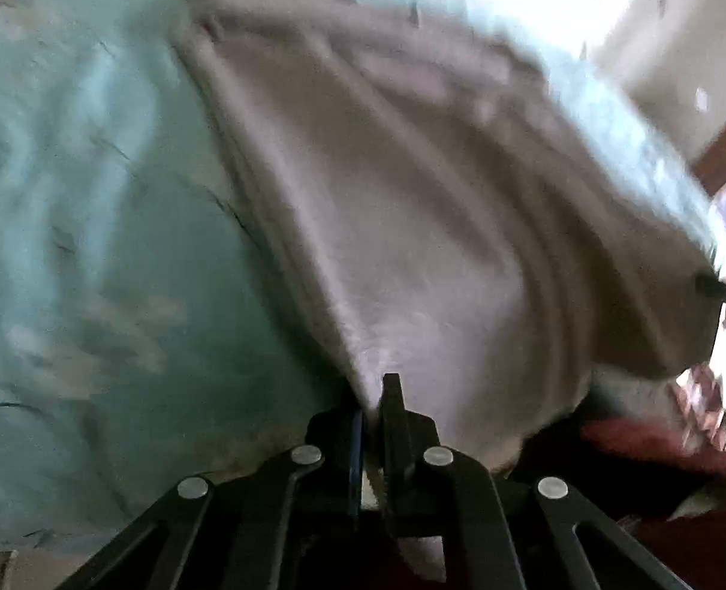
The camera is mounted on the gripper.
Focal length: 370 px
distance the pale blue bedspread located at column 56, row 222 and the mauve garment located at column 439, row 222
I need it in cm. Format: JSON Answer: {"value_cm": 19.9}
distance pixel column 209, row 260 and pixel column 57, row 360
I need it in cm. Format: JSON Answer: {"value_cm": 8.0}
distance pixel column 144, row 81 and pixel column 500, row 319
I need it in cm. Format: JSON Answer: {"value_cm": 27.9}
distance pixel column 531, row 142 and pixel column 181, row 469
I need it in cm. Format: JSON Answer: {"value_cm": 31.9}
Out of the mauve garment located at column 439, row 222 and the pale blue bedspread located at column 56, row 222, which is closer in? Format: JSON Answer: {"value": "pale blue bedspread"}
